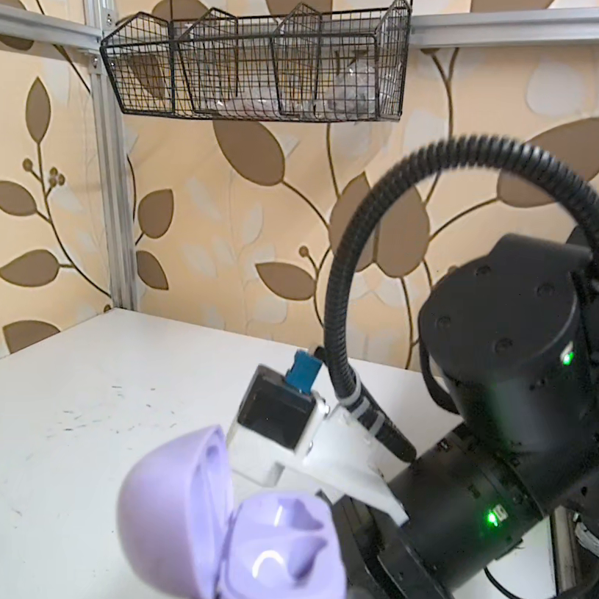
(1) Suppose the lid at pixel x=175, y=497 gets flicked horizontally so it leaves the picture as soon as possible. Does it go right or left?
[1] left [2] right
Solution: 1
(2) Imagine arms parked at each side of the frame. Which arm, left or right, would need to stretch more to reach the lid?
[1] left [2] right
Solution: 2
